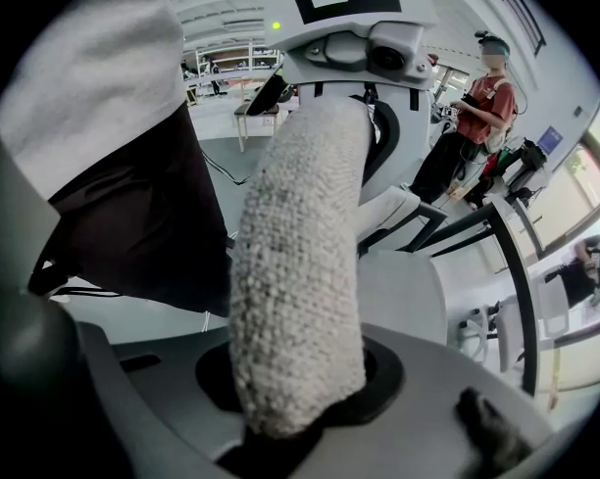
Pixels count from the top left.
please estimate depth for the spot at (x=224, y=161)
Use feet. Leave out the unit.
4.3

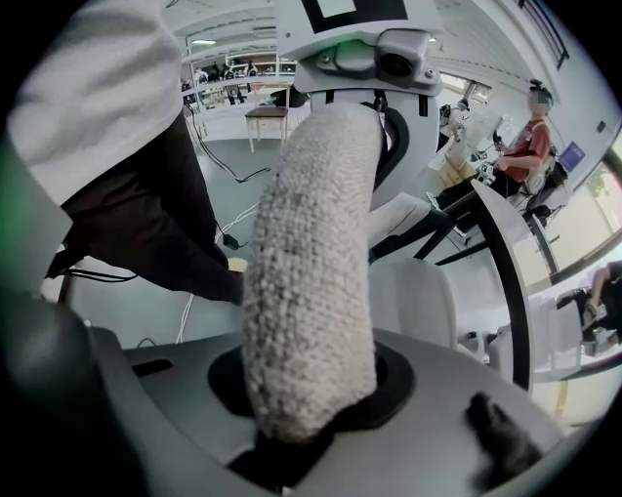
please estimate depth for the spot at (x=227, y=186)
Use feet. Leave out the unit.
3.8

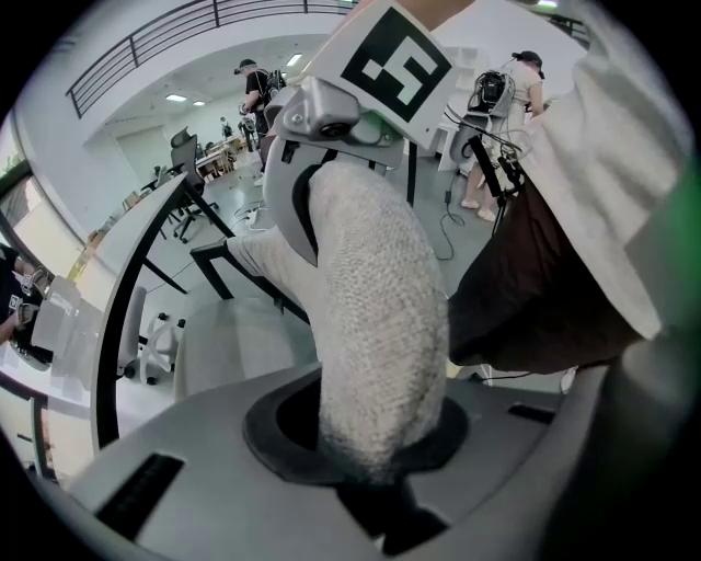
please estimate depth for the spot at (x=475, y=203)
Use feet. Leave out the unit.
4.5

